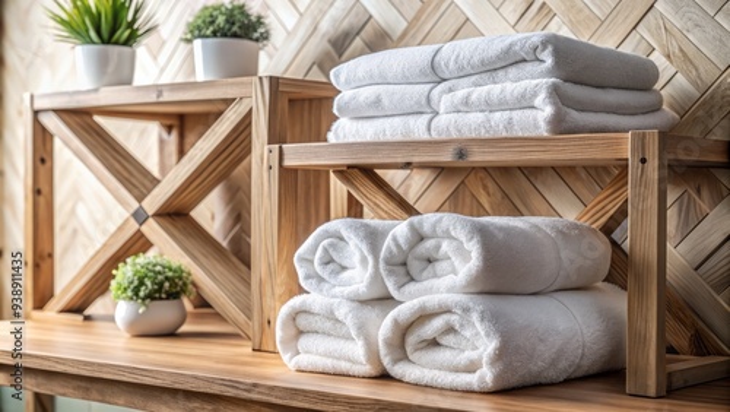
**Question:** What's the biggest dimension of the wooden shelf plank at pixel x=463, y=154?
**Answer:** About 0.34 m

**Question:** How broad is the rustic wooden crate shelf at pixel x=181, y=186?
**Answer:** About 0.36 m

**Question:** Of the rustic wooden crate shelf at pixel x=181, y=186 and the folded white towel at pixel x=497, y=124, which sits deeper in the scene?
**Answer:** The rustic wooden crate shelf

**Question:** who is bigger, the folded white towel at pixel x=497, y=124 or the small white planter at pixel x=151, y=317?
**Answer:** The folded white towel

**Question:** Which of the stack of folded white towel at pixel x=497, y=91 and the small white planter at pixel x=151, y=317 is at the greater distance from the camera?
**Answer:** The small white planter

